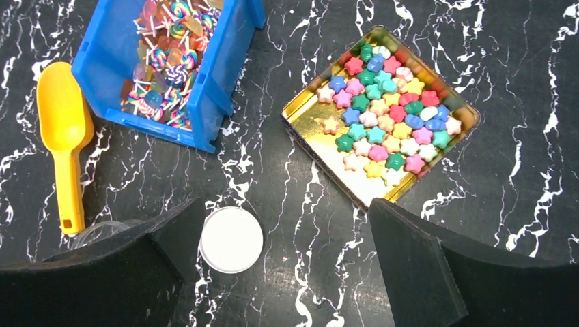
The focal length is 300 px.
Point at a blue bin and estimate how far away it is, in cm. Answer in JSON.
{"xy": [107, 58], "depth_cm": 34.8}
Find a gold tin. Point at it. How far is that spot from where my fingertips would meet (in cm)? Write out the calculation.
Where the fingertips would meet: pixel (286, 204), depth ≈ 14.9 cm
Gold tin: pixel (304, 112), depth ≈ 39.7 cm
Forward = object depth - fingertip depth = 39.7 - 14.9 = 24.8 cm
Right of the fingertips ≈ 2.2 cm
Down from the fingertips ≈ -9.1 cm
Distance = √(forward² + right² + down²) = √(24.8² + 2.2² + (-9.1)²) = 26.5 cm
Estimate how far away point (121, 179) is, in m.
0.417
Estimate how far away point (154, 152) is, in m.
0.418
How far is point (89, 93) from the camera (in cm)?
34.0
